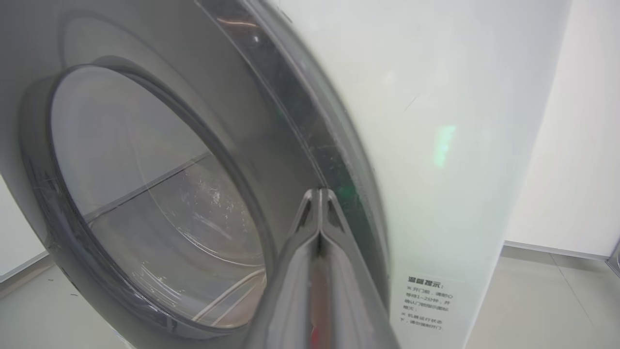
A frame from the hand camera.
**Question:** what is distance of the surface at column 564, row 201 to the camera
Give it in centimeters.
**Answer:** Depth: 54.2 cm.

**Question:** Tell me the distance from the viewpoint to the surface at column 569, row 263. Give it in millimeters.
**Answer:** The surface at column 569, row 263 sits about 598 mm away.

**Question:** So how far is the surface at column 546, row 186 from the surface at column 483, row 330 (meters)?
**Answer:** Around 0.381 m.

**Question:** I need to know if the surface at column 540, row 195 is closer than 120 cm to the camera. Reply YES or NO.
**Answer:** YES

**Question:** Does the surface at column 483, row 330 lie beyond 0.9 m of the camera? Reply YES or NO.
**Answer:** NO

